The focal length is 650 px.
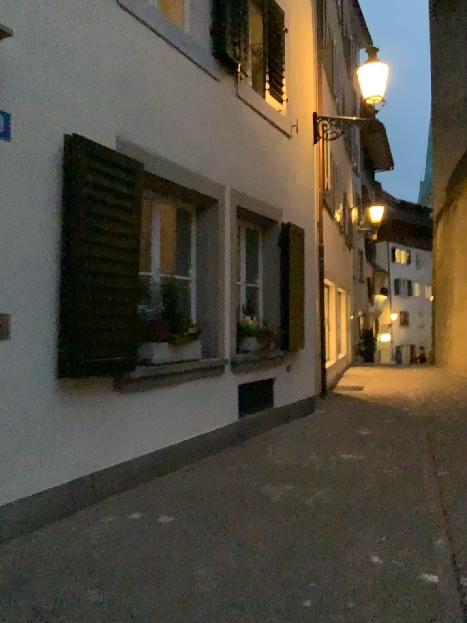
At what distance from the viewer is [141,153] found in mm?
4911

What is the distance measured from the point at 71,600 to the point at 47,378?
1.44m

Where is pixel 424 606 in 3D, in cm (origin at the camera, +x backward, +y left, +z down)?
(-301, -88, 137)

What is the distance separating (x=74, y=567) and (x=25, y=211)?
1.97 meters

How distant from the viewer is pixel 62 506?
4.01m

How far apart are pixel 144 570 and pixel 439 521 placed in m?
1.99

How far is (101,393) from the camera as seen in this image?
14.8 feet

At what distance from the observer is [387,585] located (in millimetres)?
3224

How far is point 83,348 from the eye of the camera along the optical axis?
416cm

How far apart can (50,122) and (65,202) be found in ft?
1.58

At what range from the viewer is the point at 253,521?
4052 millimetres

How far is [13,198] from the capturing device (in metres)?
3.65

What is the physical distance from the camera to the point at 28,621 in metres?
2.68

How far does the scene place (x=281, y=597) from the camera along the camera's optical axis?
3.04 m

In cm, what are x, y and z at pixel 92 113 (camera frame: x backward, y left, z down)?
(-433, 94, -132)

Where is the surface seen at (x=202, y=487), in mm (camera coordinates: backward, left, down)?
(-4691, 228, 1278)
